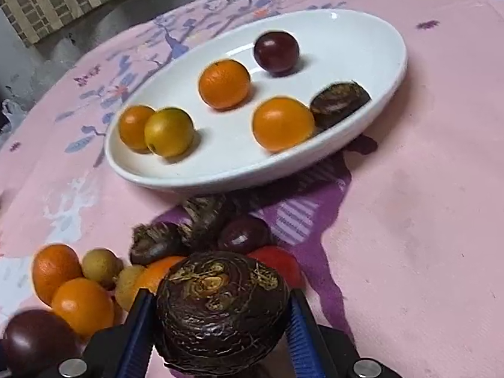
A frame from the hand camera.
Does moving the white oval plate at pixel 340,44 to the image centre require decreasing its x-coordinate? yes
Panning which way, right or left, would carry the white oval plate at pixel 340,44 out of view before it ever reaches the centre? left
